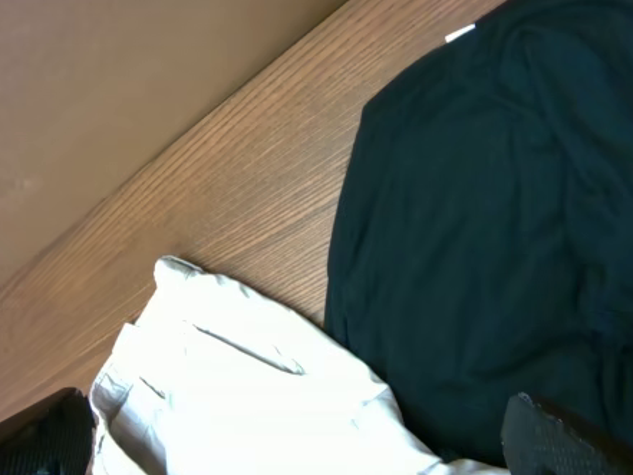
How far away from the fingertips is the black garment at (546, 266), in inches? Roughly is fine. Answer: Roughly 12 in.
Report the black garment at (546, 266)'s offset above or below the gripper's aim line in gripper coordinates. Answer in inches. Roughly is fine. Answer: Move 3 in down.
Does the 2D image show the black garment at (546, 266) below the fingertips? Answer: No.
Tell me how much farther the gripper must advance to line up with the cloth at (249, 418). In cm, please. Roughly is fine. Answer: I'd say 28 cm.
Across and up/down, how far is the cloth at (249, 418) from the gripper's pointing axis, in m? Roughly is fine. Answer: The gripper should go 0.05 m left and 0.28 m down.
